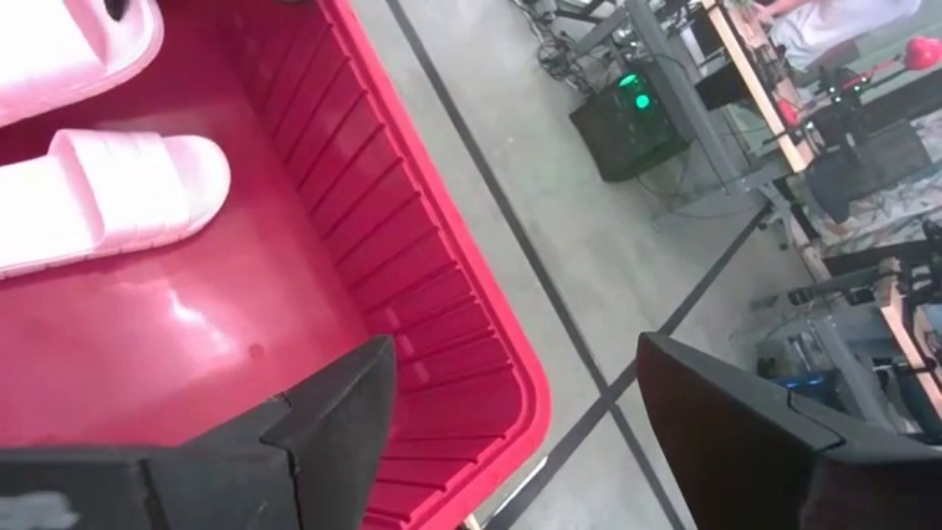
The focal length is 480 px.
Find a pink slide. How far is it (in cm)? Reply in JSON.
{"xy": [122, 192], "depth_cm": 38.8}
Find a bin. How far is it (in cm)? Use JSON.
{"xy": [155, 337], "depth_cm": 41.8}
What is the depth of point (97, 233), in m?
0.39
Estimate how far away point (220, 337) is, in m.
0.45
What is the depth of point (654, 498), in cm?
214.7
